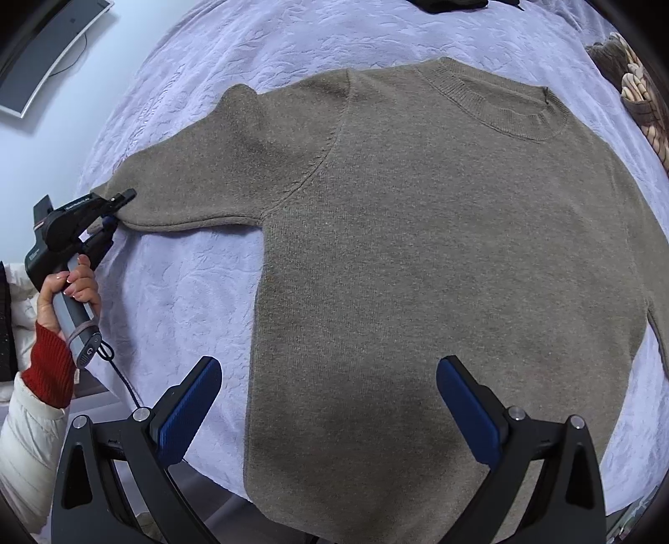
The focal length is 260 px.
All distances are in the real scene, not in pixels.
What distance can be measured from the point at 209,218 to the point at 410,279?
19.1 centimetres

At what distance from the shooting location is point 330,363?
0.608 feet

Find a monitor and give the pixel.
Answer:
[46,55]

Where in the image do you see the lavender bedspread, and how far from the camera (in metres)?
(197, 293), 0.227 metres

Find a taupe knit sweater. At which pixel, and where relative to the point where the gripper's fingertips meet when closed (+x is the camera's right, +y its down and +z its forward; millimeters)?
(439, 234), offset (82, -73, 50)

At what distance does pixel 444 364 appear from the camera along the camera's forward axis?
0.103 metres

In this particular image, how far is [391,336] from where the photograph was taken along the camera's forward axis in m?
0.179

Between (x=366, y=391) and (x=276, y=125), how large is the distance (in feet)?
0.784

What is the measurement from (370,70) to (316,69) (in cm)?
6.3

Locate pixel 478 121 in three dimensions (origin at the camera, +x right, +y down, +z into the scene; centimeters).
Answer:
(14.1, -15.3, 17.5)

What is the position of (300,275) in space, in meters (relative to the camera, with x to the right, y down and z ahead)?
(-0.021, -0.006, 0.192)

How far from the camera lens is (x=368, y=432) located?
0.173 meters

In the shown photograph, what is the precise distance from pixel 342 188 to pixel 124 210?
29.6 centimetres

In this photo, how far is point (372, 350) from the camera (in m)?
0.181

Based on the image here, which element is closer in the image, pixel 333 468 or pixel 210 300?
pixel 333 468

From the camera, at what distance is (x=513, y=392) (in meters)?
0.150

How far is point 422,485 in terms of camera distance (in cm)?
15.1

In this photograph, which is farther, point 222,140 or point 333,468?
point 222,140

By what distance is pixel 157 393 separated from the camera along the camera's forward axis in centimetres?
22.9
